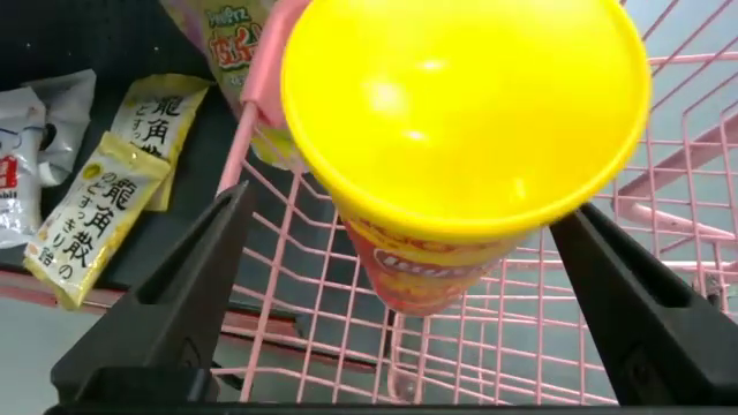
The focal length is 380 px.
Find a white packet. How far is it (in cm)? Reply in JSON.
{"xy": [65, 92], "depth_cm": 54.4}
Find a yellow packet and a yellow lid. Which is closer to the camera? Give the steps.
Yellow packet: at (85, 228), depth ≈ 45.5 cm
Yellow lid: at (465, 103), depth ≈ 7.6 cm
Comparison: 7.6 < 45.5
Answer: yellow lid
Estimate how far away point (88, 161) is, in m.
0.498
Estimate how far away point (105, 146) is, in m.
0.505
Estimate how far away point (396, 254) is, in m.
0.095
